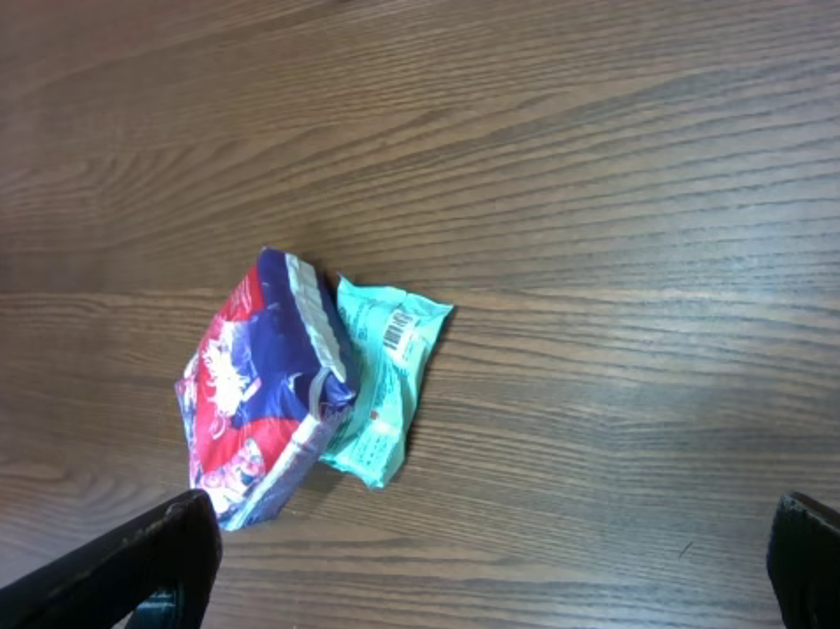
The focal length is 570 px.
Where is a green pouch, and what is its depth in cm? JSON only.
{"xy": [392, 318], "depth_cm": 36.0}
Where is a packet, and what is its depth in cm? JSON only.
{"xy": [267, 389], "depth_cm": 32.3}
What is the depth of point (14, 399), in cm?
55.2
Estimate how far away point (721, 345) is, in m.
0.305
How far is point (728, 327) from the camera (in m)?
0.304
